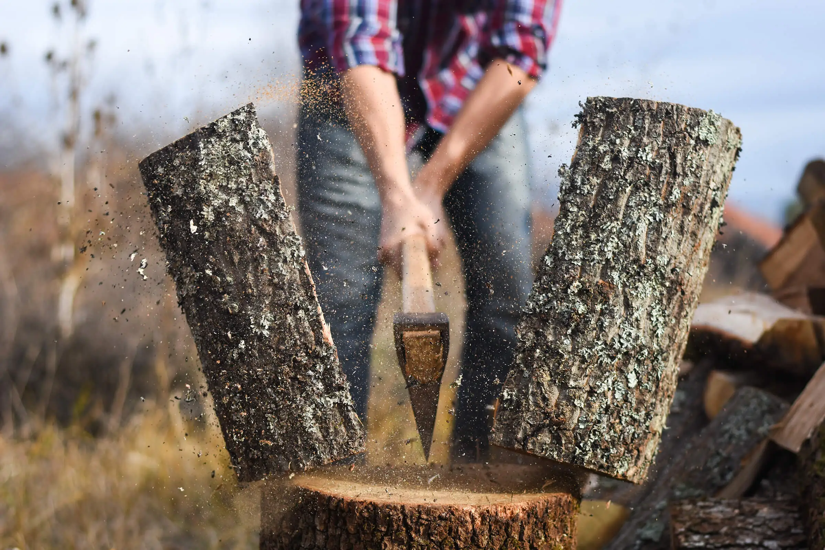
Relative to the camera, the axe sits at a depth of eight hundred thirty-five millimetres.
